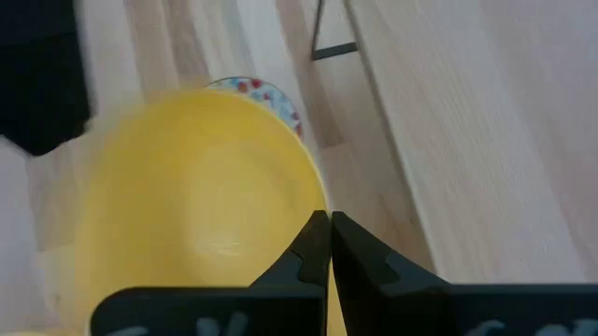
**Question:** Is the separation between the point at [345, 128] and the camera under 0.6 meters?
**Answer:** Yes

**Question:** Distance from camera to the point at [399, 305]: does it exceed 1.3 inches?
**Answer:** Yes

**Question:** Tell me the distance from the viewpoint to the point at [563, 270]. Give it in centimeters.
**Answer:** 18.3 centimeters

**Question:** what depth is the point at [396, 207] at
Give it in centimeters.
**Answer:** 33.3 centimeters

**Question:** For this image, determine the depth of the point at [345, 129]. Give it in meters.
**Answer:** 0.344 meters

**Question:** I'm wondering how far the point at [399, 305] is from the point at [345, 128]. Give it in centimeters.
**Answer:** 30.6 centimeters

